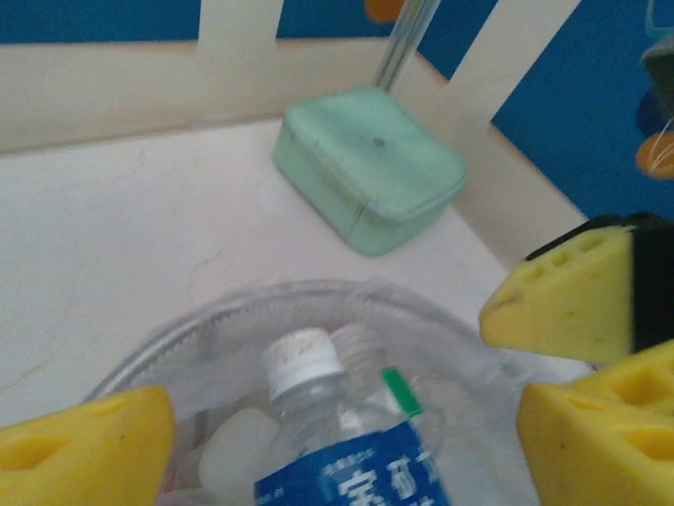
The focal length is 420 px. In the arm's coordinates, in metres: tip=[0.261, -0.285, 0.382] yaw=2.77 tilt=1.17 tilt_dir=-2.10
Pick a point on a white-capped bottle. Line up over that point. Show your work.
White-capped bottle: at (317, 423)
Going straight down, the gripper lands at: (286, 462)
Error right in the image ~ 0.012 m
Error up in the image ~ 0.016 m
Image right, in the arm's axes = (cos(yaw), sin(yaw)) = (cos(2.77), sin(2.77)) = (-0.932, 0.363)
Image up, in the arm's axes = (-sin(yaw), cos(yaw)) = (-0.363, -0.932)
Move = error right * image right + error up * image up = 0.012 * (-0.932, 0.363) + 0.016 * (-0.363, -0.932) = (-0.017, -0.011) m
Target = tip + move = (0.261, -0.285) + (-0.017, -0.011) = (0.244, -0.296) m
Length of the move = sqrt((-0.017)**2 + (-0.011)**2) = 0.02025 m
Lined up to begin with (within 0.02 m)? 0.02025 >= 0.02, so no
